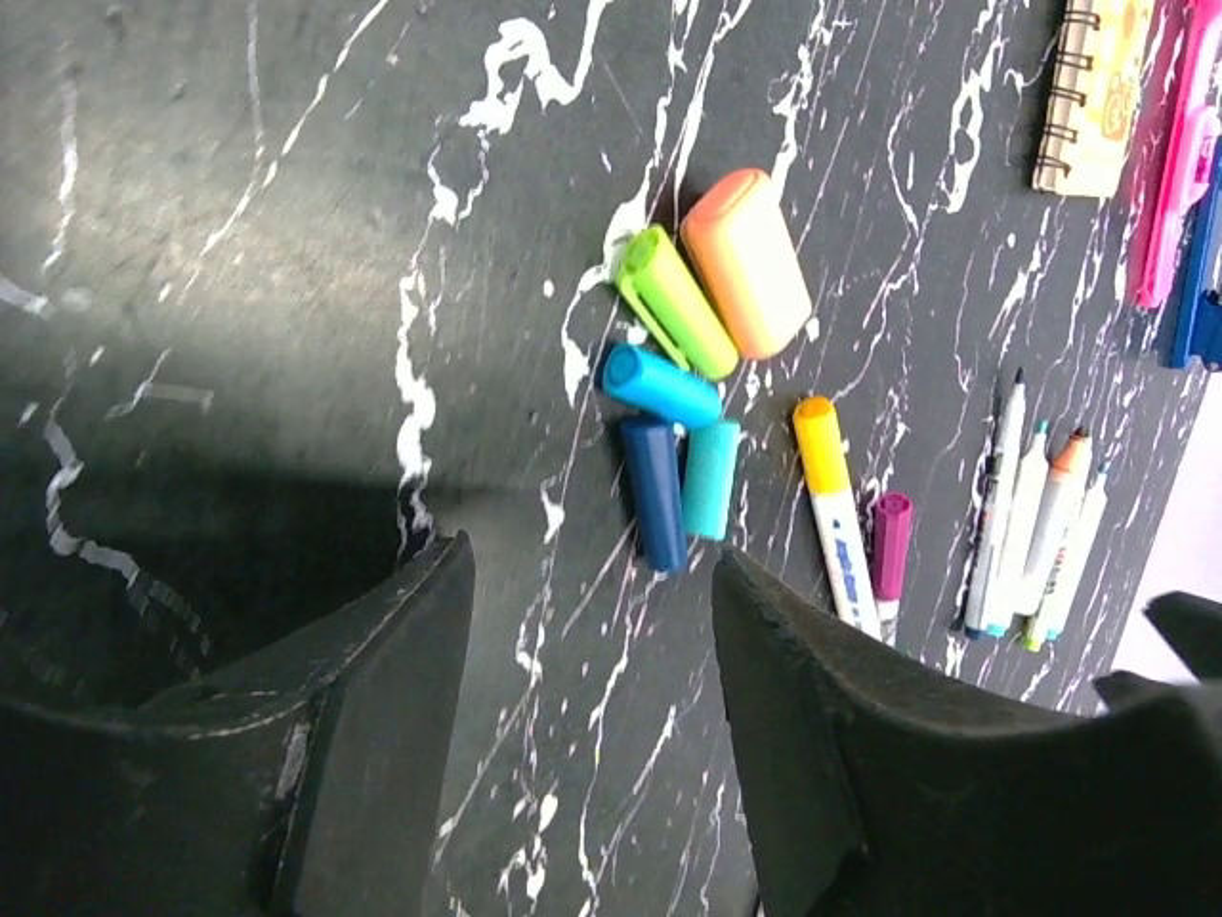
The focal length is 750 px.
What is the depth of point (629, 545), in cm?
19.0
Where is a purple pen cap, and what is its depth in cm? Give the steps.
Position in the image: (892, 511)
Edge pixels: (886, 601), (894, 492)
Size in pixels = sqrt((894 - 886)^2 + (601 - 492)^2) = 109 px
Real size ≈ 4.2 cm
Depth = focal length * real size / size in pixels = 750 * 4.2 / 109 = 28.9 cm
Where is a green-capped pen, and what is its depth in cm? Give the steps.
Position in the image: (655, 281)
Edge pixels: (648, 326), (702, 292)
Size in pixels = sqrt((702 - 648)^2 + (326 - 292)^2) = 64 px
Real size ≈ 1.4 cm
Depth = focal length * real size / size in pixels = 750 * 1.4 / 64 = 16.4 cm
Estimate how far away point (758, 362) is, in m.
0.21
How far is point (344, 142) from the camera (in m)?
0.12
